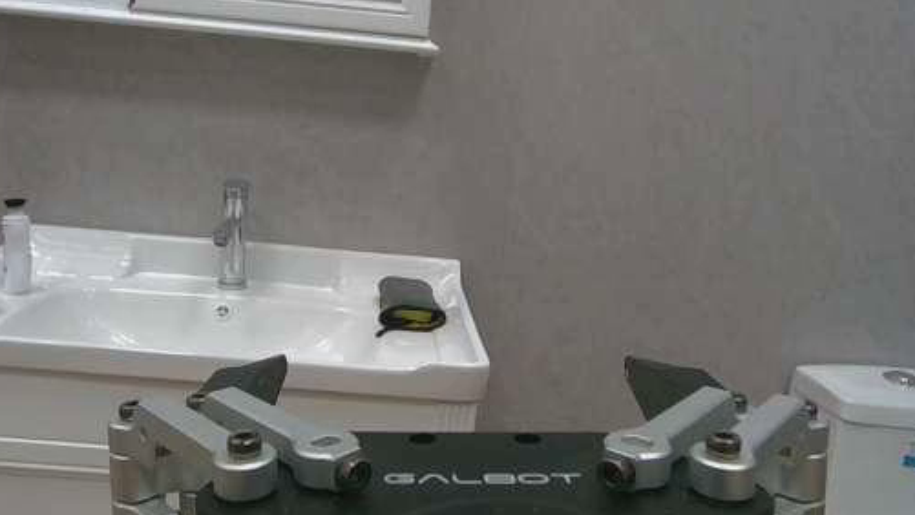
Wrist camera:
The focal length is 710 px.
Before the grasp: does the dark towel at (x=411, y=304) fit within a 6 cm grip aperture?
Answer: No.
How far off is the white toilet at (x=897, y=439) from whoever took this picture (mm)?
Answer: 1200
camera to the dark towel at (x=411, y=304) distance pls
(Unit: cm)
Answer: 109.6
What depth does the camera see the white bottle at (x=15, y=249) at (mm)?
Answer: 1047
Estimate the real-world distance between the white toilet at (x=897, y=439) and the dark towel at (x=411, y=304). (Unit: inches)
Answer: 34.7
